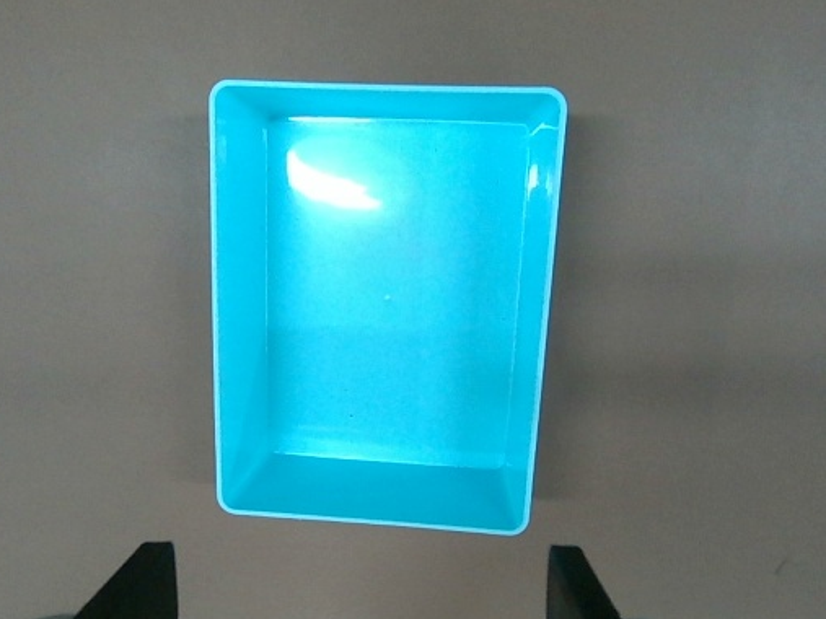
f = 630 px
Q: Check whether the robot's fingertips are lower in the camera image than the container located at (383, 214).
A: Yes.
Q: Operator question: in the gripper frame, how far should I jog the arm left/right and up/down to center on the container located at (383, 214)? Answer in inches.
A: The gripper should go 0.2 inches left and 5.4 inches up.
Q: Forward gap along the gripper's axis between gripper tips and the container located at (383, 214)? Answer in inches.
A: Around 15.1 inches forward.
